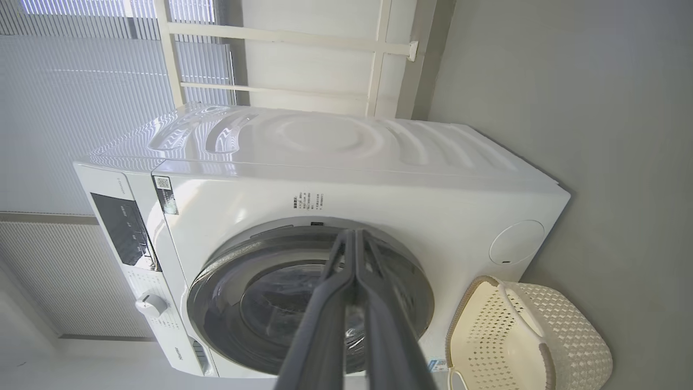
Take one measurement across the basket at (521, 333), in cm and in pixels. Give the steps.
Real span: about 26.3 cm
Endpoints: (448, 333), (597, 333)
Span in the image = 597 - 448 = 149 px
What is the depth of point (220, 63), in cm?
100.4
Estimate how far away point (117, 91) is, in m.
1.03
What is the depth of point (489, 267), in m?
0.49
